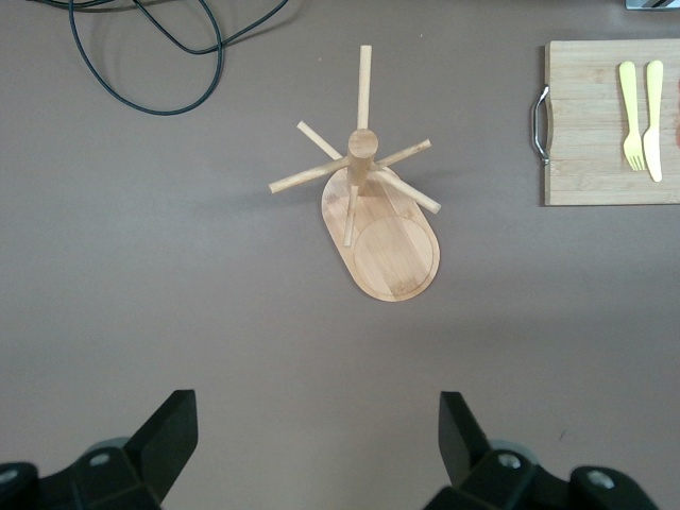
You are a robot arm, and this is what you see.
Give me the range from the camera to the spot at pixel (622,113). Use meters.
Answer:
0.601
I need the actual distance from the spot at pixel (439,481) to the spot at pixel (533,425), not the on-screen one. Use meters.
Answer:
0.173
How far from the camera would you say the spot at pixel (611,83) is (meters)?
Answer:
0.599
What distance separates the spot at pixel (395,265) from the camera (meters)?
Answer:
0.616
